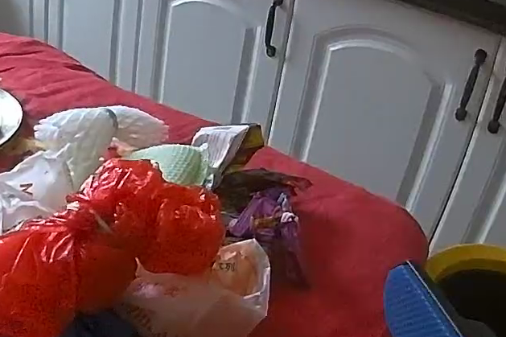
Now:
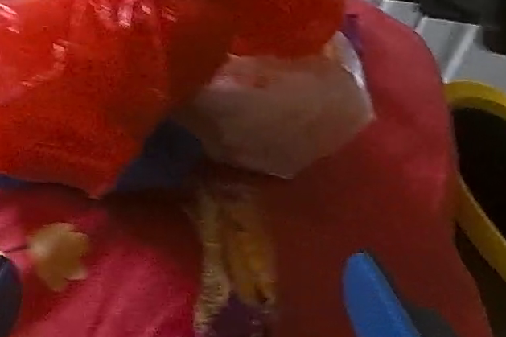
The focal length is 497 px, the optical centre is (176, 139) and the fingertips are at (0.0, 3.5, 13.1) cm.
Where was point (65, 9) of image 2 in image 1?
[16, 250]
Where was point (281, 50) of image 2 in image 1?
[179, 271]
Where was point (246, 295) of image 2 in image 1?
out of view
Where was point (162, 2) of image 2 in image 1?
[79, 245]
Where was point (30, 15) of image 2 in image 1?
[0, 257]
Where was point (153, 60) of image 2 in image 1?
[68, 284]
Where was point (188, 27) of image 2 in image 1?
[93, 263]
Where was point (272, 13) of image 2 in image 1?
[162, 256]
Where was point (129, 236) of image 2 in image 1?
out of view
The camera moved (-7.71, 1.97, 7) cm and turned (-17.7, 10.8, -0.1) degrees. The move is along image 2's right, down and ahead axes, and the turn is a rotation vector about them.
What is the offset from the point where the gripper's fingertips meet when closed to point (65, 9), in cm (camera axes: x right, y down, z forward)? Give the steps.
Match in image 1: (16, 250)
Lens distortion: significant, but it mostly cancels in the depth
Without the rotation = (16, 250) rotated by (17.7, -10.8, 0.1) degrees = (-91, 96)
Parallax in x = -91 − 65 = -156 px
Pixels from centre = -91 − 176 = -267 px
Depth = (focal length × move right − pixels from centre × move ahead) ÷ parallax = (497 × (-7.71) − (-267) × 7) ÷ (-156) = (-3831.87 − (-1869)) ÷ (-156) = -1962.87 ÷ (-156) = 12.6 cm
Right of the camera = (x − centre x) × depth ÷ focal length = (65 − 176) × 12.6 ÷ 497 = -2.8 cm
Down from the camera = (y − centre y) × depth ÷ focal length = (9 − 139) × 12.6 ÷ 497 = -3.3 cm
From the fingertips = (right, down, depth) − fingertips = (-2.8, -3.3, 12.6) − (0.0, 3.5, 13.1) = (-2.8, -6.8, -0.5) cm
Between the fingers? no
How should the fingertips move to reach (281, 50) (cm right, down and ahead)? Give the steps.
Match in image 1: (179, 271)
Lens distortion: small
Without the rotation = (179, 271) rotated by (17.7, -10.8, 0.1) degrees = (85, 115)
Parallax in x = 85 − 281 = -196 px
Pixels from centre = 85 − 176 = -91 px
Depth = (focal length × move right − pixels from centre × move ahead) ÷ parallax = (497 × (-7.71) − (-91) × 7) ÷ (-196) = (-3831.87 − (-637)) ÷ (-196) = -3194.87 ÷ (-196) = 16.3 cm
Right of the camera ≈ 3.6 cm
Down from the camera ≈ -3.0 cm
From the fingertips = (right, down, depth) − fingertips = (3.6, -3.0, 16.3) − (0.0, 3.5, 13.1) = (3.6, -6.5, 3.2) cm
Between the fingers? no
